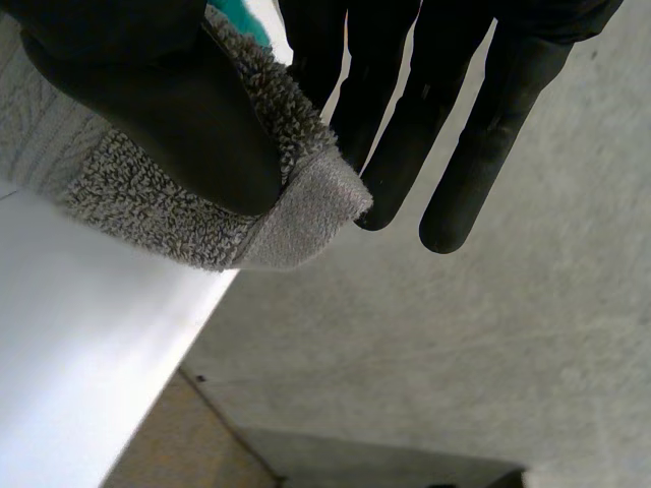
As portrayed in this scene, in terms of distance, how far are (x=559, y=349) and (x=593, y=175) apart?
0.38 m

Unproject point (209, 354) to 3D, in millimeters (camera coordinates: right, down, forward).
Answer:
(-302, 304, 1069)

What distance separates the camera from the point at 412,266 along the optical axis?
77.7cm

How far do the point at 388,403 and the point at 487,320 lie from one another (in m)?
0.36

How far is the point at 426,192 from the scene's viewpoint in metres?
0.69

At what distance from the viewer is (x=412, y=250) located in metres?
0.76

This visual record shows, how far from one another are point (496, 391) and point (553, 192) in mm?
498

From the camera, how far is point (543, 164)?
24.47 inches

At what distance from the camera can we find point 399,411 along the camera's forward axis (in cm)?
101.7

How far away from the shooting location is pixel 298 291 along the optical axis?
874 millimetres

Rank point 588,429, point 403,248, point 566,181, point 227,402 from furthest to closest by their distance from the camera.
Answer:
point 227,402 > point 588,429 > point 403,248 > point 566,181

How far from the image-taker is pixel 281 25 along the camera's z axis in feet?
1.94

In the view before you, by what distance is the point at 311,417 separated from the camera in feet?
3.66

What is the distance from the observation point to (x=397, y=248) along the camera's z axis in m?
0.76

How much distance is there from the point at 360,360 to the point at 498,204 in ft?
1.60

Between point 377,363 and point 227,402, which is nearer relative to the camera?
point 377,363

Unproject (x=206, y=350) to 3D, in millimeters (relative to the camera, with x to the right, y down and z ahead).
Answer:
(-305, 291, 1060)

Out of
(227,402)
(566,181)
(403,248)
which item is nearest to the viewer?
(566,181)

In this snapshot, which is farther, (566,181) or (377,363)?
(377,363)

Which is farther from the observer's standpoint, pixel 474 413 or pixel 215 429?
pixel 215 429

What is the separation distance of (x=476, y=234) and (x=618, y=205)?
0.714ft

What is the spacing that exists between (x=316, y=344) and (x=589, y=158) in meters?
0.66

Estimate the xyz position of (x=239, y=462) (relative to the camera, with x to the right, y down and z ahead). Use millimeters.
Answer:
(-257, 691, 1241)
